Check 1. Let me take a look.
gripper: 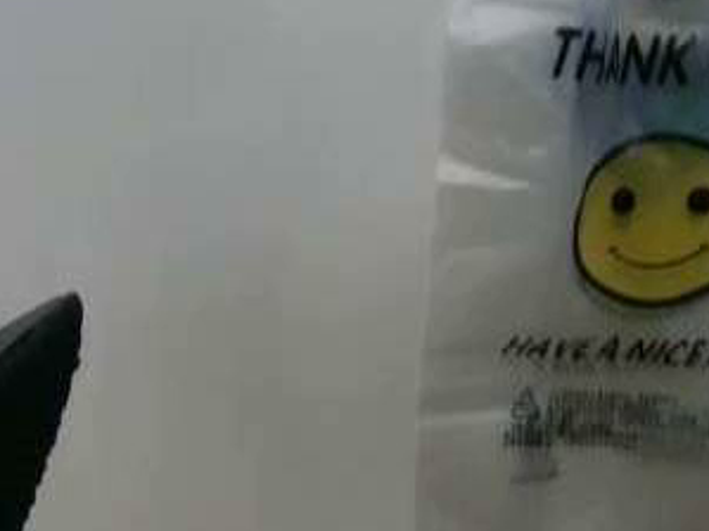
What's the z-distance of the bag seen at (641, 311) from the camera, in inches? 19.7 inches
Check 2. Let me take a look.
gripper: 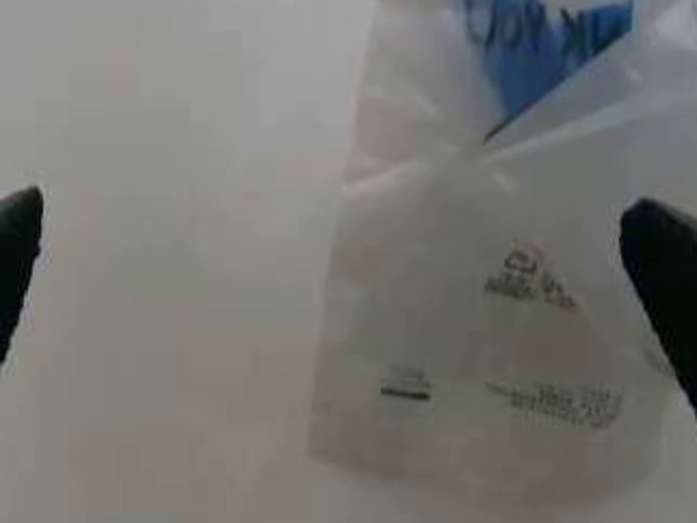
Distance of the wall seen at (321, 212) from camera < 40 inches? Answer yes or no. Yes
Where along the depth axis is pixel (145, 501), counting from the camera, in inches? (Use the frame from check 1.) 20.5 inches
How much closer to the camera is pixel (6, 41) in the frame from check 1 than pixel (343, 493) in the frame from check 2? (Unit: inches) 2.9 inches
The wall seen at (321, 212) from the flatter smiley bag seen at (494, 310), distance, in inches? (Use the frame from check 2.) 5.2 inches
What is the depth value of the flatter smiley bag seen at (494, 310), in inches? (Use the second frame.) 20.0 inches
